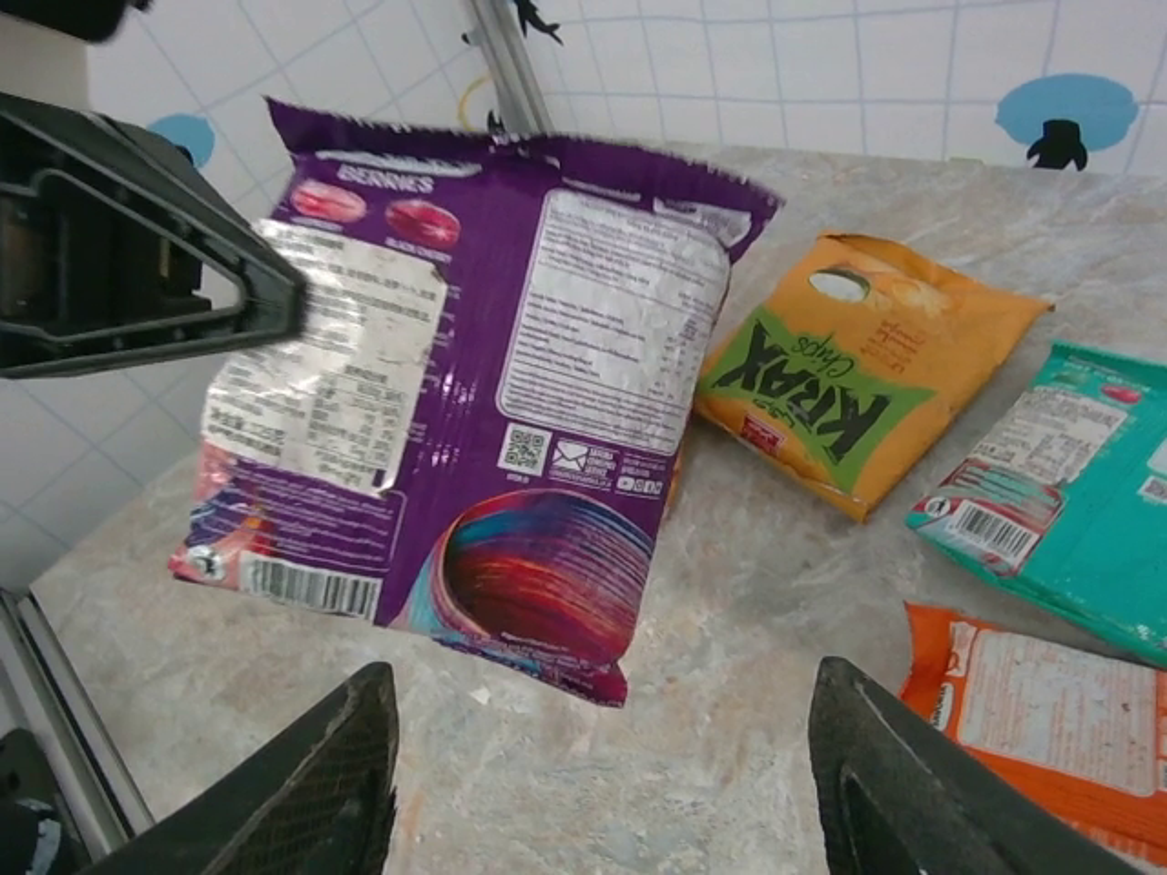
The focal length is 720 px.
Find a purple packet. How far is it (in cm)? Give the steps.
Location: (456, 401)
Edges: (383, 626), (528, 137)
Size in pixels = √((528 - 383)² + (626 - 137)²) = 510 px
Actual size ≈ 12.9 cm
Depth = focal length · actual size / size in pixels = 720 · 12.9 / 510 = 18.2 cm
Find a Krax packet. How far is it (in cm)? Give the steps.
Location: (857, 374)
Edges: (781, 277), (951, 423)
Size in pixels = √((951 - 781)² + (423 - 277)²) = 224 px
Actual size ≈ 14.1 cm
Depth = focal length · actual size / size in pixels = 720 · 14.1 / 224 = 45.3 cm
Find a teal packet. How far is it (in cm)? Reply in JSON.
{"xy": [1067, 493], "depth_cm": 32.5}
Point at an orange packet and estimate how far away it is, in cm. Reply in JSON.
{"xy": [1058, 720], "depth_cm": 27.0}
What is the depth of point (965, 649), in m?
0.305
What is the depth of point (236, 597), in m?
0.500
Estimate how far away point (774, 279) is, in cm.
54.3
